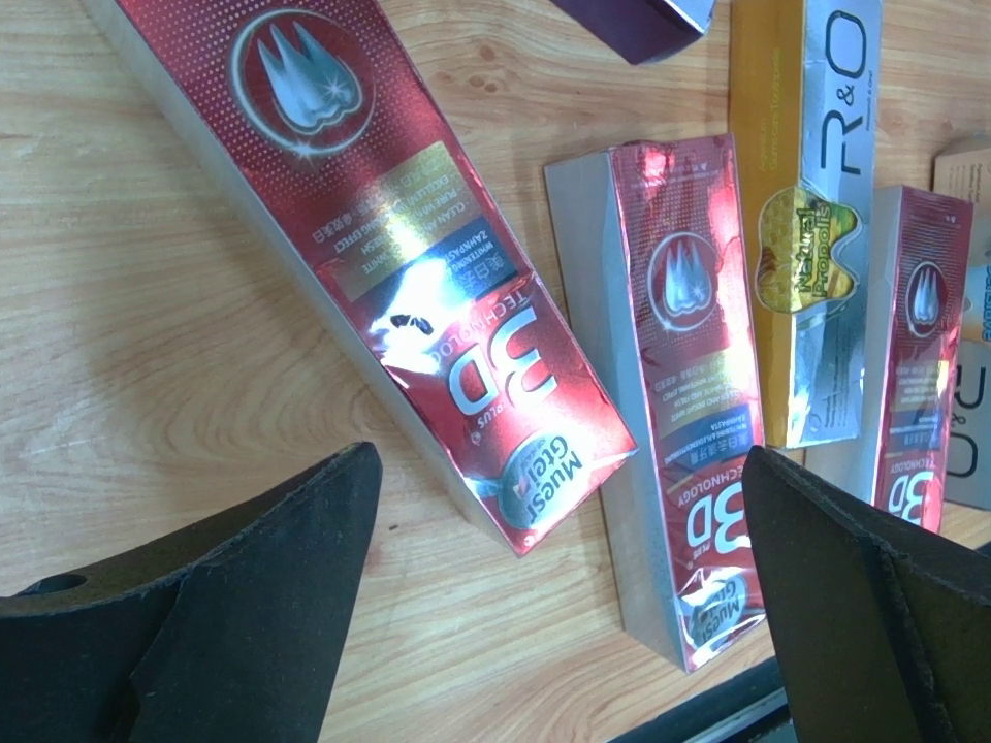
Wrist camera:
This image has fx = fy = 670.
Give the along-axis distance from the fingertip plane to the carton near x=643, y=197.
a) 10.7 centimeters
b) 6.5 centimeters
a)
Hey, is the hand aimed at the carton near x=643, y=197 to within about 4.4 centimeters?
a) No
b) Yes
b)
